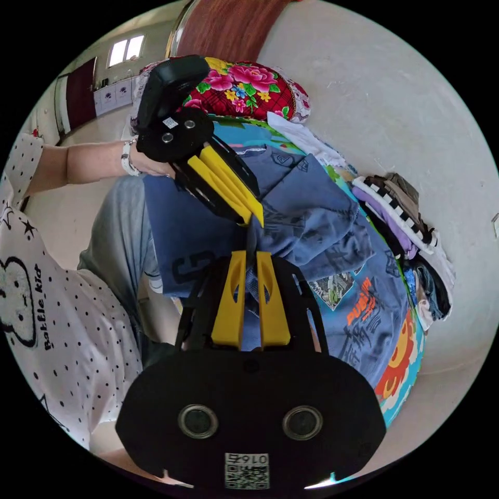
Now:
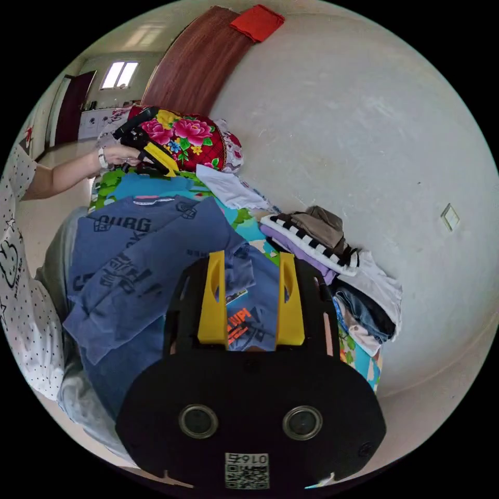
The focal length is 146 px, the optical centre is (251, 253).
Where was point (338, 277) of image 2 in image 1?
[419, 253]
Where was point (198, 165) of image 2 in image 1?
[269, 113]
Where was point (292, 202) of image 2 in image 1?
[370, 164]
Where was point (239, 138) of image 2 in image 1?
[303, 86]
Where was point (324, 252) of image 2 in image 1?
[412, 227]
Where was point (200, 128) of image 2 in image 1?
[262, 74]
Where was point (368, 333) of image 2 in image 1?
[429, 309]
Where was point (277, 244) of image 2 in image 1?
[370, 210]
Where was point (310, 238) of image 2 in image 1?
[401, 210]
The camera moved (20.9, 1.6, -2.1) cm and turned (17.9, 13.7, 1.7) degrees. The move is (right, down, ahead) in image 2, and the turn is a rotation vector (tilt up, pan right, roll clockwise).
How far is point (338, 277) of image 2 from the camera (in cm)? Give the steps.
Match in image 1: (419, 253)
Lens distortion: too large to triangulate
Depth ≈ 43.2 cm
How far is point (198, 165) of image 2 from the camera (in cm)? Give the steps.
Match in image 1: (269, 113)
Lens distortion: too large to triangulate
Depth ≈ 66.4 cm
